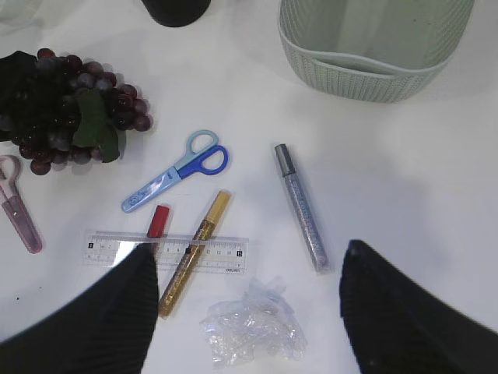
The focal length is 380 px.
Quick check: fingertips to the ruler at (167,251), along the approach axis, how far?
Around 209 mm
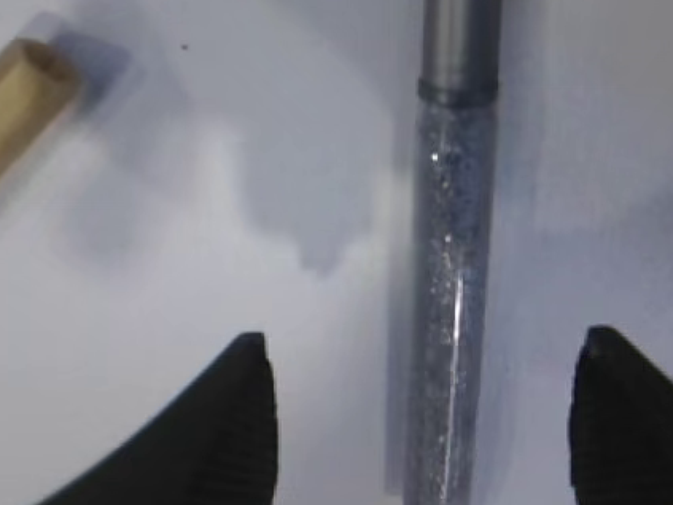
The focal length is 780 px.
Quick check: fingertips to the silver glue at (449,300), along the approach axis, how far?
Around 20 mm
